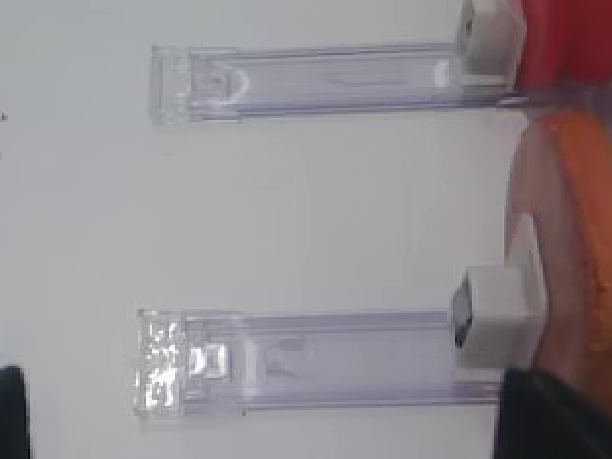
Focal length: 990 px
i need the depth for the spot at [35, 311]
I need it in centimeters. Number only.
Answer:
35.8
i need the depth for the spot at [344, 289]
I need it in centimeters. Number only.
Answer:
36.2
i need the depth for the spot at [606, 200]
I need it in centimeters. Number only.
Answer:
26.1
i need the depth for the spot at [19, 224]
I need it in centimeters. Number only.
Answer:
37.7
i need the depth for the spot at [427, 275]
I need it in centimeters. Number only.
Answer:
36.5
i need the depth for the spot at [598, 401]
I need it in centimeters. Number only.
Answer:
27.2
